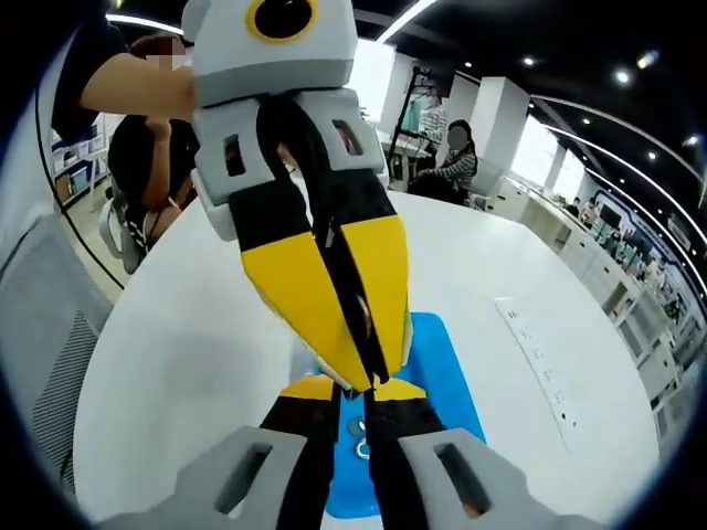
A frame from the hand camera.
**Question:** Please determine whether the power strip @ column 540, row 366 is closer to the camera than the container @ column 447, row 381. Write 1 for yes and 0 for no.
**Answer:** 0

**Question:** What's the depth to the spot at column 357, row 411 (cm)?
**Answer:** Estimated at 17.7 cm.

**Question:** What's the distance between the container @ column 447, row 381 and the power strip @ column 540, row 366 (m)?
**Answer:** Roughly 0.208 m.

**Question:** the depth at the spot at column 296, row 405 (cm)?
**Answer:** Somewhere near 7.2 cm.

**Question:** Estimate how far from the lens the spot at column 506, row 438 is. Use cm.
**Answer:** Estimated at 15.9 cm.

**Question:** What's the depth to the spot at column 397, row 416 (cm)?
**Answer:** Roughly 7.2 cm.

